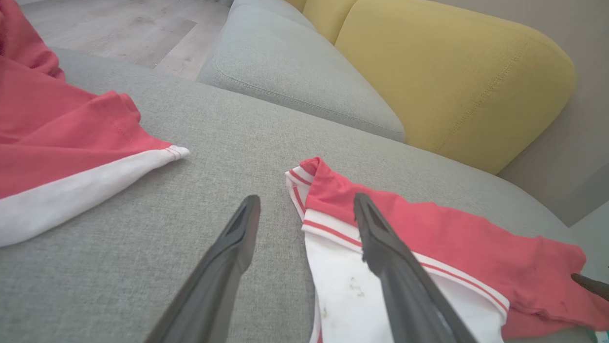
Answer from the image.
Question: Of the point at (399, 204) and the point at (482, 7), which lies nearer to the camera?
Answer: point at (399, 204)

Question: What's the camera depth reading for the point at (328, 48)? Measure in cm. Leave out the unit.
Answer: 103.8

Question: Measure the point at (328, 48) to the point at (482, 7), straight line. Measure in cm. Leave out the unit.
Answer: 63.0

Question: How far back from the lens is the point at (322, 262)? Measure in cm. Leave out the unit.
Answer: 16.0

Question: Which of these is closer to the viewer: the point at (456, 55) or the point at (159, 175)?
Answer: point at (159, 175)

